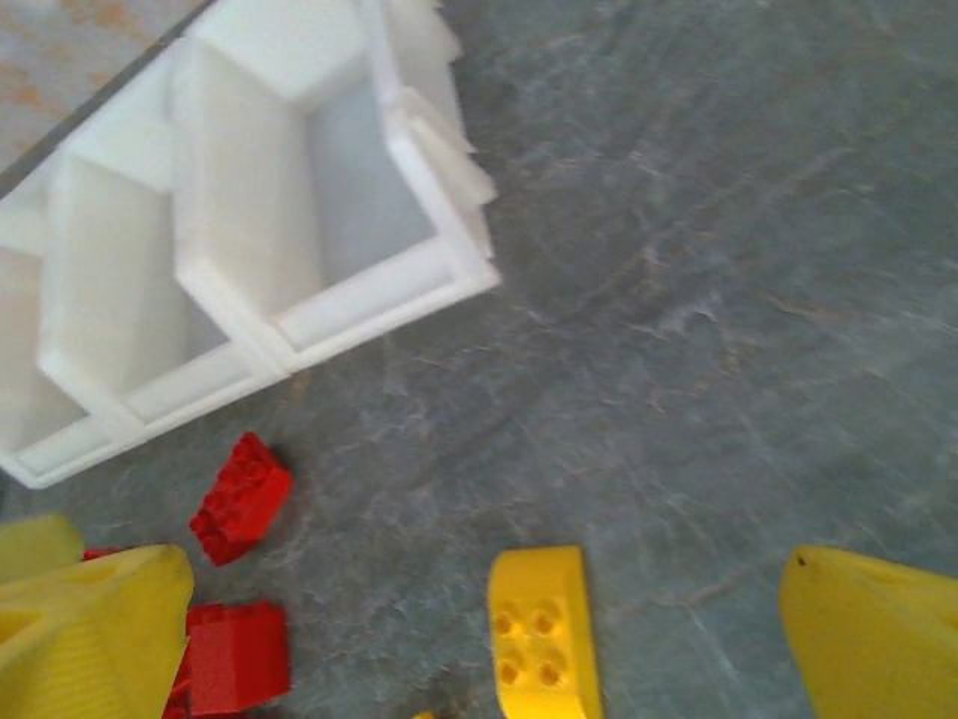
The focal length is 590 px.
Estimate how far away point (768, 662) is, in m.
0.187
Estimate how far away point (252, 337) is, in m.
0.274
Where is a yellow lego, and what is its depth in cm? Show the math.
Location: (547, 680)
Edge pixels: (493, 642), (590, 630)
Apparent size = √((590 - 493)² + (642 - 630)²) = 98 px
Real size ≈ 3.6 cm
Depth = focal length · real size / apparent size = 590 · 3.6 / 98 = 21.7 cm
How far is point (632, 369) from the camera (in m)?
0.229
